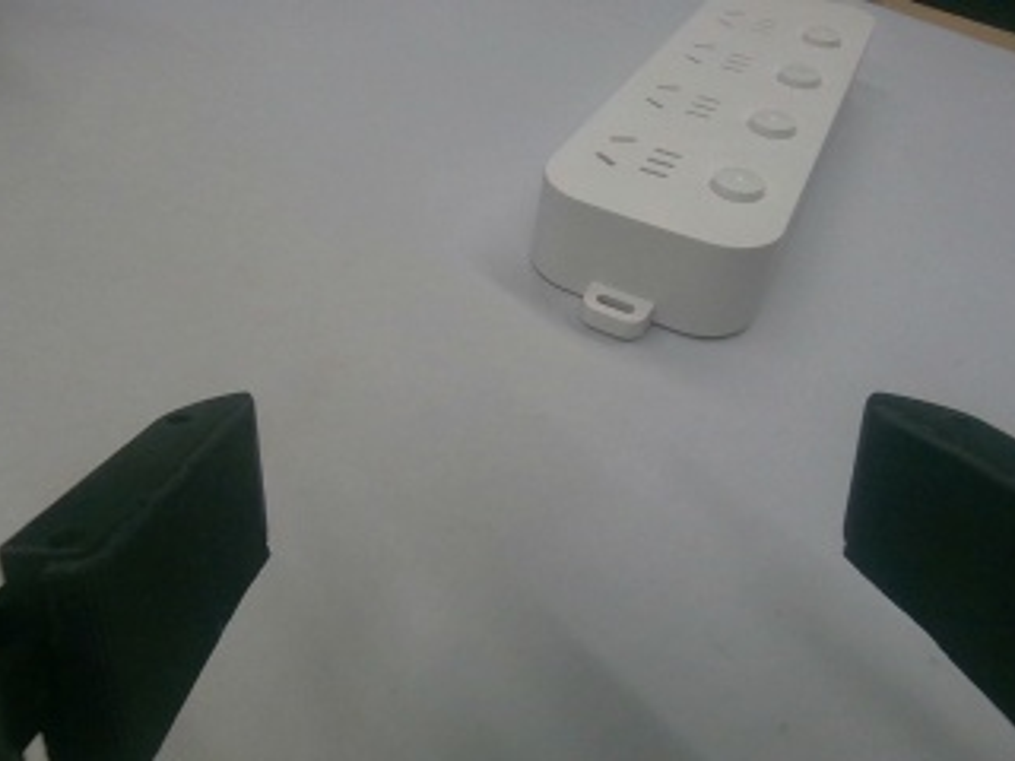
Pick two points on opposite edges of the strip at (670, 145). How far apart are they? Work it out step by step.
True span ~ 6.5 cm
Edge pixels: (597, 115), (800, 198)
Span in the image = sqrt((800 - 597)**2 + (198 - 115)**2) = 219 px
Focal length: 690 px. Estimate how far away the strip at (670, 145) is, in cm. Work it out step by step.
Distance = focal length * true span / span in the image = 690 * 6.5 / 219 = 20.5 cm
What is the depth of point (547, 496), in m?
0.15
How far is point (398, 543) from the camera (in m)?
0.14
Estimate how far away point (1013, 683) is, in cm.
7.1
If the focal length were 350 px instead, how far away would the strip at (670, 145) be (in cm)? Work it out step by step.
Distance = focal length * true span / span in the image = 350 * 6.5 / 219 = 10.4 cm
